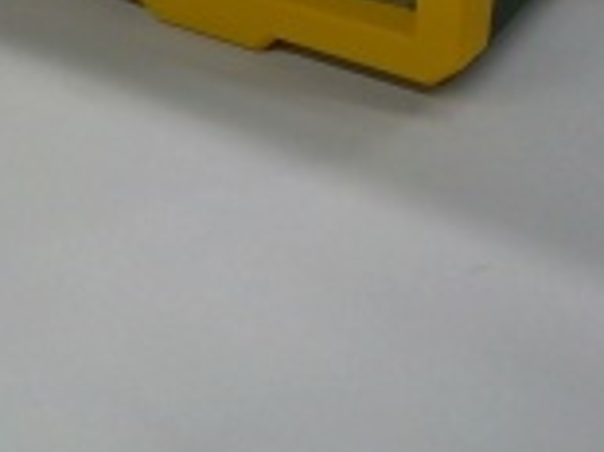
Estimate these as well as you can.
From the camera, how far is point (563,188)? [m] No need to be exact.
0.24 metres.
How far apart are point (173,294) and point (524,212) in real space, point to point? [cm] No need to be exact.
10 centimetres.
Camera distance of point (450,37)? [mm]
253 millimetres.
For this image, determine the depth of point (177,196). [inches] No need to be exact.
10 inches.
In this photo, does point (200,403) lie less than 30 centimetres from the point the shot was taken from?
Yes.
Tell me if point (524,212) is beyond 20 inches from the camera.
No.
